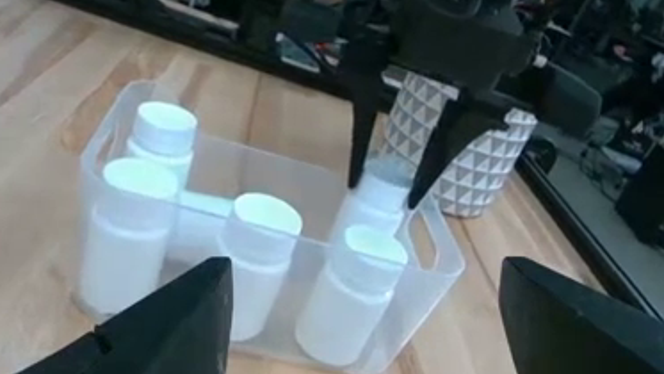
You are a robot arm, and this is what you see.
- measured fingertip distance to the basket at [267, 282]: 6.9 inches
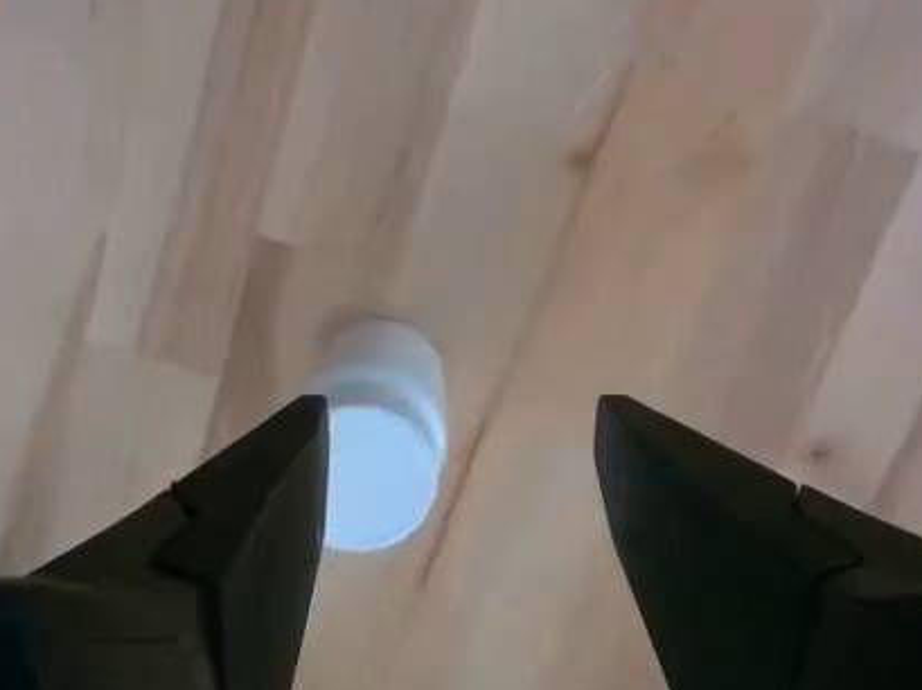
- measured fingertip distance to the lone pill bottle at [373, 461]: 2.3 inches
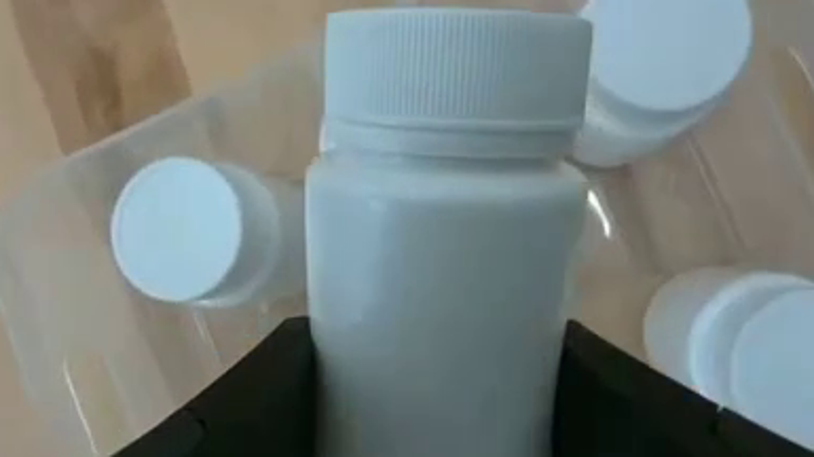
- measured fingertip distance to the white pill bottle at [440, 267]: 1.2 inches
